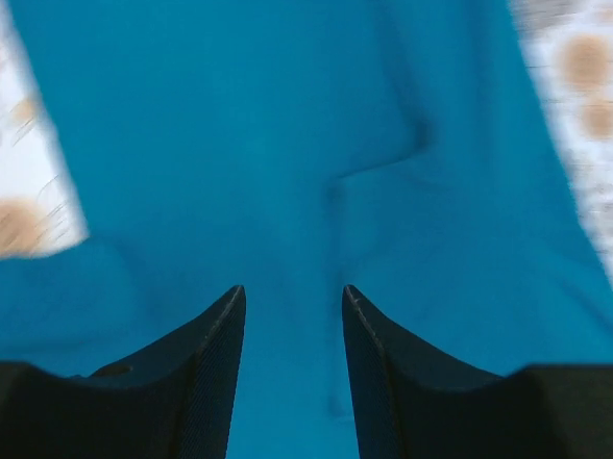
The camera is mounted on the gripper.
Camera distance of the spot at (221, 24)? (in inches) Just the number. 11
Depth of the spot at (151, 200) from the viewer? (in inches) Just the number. 10
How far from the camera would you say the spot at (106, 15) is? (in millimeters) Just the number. 259
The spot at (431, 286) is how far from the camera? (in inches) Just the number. 11
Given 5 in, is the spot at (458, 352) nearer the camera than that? no
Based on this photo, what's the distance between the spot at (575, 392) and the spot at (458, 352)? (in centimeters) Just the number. 28
